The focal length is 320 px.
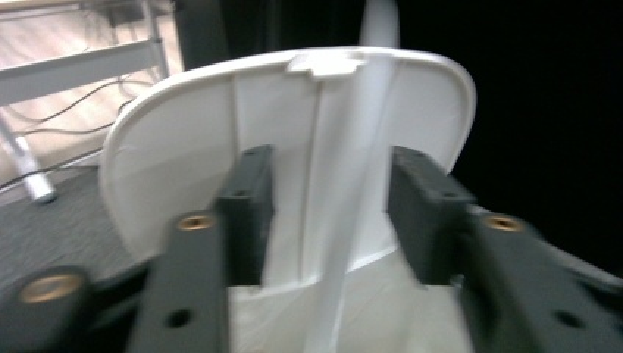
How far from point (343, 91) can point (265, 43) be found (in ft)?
4.35

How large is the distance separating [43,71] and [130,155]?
171.4 cm

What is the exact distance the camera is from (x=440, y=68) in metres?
0.14

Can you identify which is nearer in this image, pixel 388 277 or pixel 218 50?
pixel 388 277

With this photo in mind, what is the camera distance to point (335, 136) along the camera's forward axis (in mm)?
141

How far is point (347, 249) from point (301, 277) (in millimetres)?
34

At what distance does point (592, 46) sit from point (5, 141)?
204.7 centimetres

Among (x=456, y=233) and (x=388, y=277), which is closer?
(x=456, y=233)

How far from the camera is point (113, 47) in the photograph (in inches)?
59.02

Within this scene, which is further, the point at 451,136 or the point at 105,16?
the point at 105,16

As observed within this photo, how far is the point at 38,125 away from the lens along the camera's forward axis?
1.62 m

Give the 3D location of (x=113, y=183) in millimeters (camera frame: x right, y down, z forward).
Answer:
(-71, 2, 114)

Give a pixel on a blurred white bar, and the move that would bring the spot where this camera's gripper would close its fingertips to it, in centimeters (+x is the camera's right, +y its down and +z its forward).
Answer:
(353, 183), offset (1.2, 0.1, 5.4)

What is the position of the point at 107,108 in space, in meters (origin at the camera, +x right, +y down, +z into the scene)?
(-1.150, -0.388, 1.790)

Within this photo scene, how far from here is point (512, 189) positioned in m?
1.02

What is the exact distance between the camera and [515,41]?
0.79 meters

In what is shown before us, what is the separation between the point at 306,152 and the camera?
14.1cm

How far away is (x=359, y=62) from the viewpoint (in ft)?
0.39
